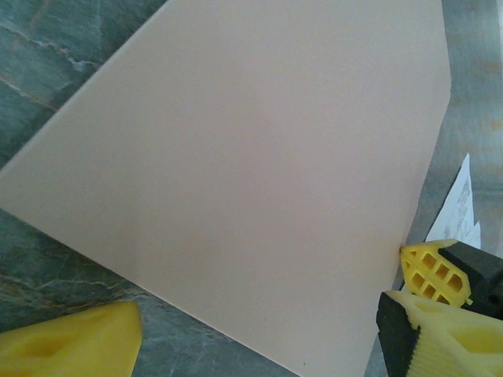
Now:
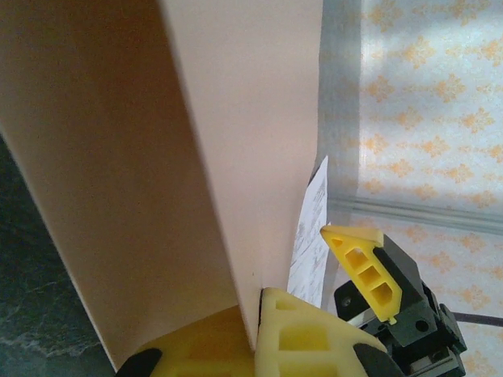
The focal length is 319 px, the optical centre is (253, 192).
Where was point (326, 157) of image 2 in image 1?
[467, 155]
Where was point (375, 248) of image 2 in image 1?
moved
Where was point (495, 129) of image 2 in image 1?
out of view
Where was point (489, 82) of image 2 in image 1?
out of view
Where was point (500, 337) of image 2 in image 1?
out of view
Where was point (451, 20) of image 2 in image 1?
out of view
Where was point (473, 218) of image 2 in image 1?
out of view
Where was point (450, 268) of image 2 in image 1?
out of view
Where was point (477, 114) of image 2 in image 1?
out of view
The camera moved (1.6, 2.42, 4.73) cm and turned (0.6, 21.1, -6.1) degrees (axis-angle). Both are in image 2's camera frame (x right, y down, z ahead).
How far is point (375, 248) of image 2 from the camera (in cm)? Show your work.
In image 1: it moved, so can't triangulate
Depth ≈ 17.5 cm
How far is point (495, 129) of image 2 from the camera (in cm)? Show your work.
In image 1: out of view, so can't triangulate
Depth ≈ 61.7 cm
